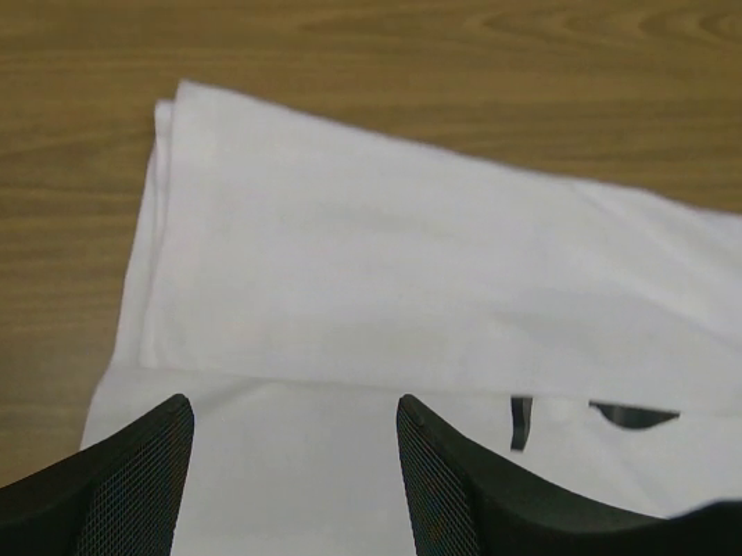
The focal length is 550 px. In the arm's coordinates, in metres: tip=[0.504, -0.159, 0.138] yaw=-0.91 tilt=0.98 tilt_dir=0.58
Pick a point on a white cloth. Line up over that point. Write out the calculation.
White cloth: at (328, 269)
Spot straight below the gripper: (272, 402)
Error right in the picture ≈ 0.027 m
Error up in the picture ≈ 0.066 m
Picture right, in the arm's axes = (cos(yaw), sin(yaw)) = (cos(-0.91), sin(-0.91)) = (0.614, -0.790)
Picture up, in the arm's axes = (-sin(yaw), cos(yaw)) = (0.790, 0.614)
Move = error right * picture right + error up * picture up = 0.027 * (0.614, -0.790) + 0.066 * (0.790, 0.614) = (0.069, 0.019) m
Target = tip + move = (0.504, -0.159) + (0.069, 0.019) = (0.573, -0.140) m
Length of the move = sqrt(0.069^2 + 0.019^2) = 0.072 m
Lined up before moving (within 0.02 m)? 0.072 >= 0.02, so no
